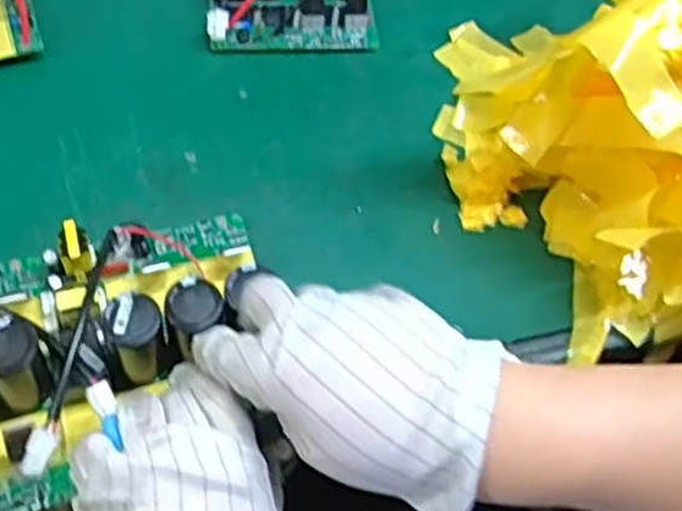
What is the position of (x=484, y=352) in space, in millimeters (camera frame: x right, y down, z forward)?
(60, 40, 355)

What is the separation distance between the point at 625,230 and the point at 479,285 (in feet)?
0.295

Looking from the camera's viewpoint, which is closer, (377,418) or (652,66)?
(377,418)

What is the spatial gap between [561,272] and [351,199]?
0.133 meters

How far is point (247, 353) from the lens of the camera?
35.3 centimetres

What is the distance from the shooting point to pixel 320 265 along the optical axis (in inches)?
18.97

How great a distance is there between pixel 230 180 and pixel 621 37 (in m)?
0.241

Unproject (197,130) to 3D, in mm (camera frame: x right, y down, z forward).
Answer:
(-95, -83, 517)

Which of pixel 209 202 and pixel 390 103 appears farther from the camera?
pixel 390 103

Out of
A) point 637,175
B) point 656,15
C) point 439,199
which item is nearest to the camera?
point 656,15

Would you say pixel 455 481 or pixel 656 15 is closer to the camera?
pixel 455 481

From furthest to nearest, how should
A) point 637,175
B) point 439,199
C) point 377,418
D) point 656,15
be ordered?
point 439,199 > point 637,175 > point 656,15 > point 377,418

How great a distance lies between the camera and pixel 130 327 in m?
0.387

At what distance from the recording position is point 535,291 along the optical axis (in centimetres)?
49.6

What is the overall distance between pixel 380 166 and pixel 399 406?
0.225m

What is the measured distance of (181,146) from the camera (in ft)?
1.672

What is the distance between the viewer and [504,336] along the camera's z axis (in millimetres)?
481

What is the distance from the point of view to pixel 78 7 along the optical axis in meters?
0.549

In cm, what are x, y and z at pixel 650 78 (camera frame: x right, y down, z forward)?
(15.3, -8.9, 40.4)

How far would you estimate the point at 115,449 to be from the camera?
1.115 ft

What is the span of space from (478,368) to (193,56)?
1.030 ft

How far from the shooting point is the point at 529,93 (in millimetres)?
478

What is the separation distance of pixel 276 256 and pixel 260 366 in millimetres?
143
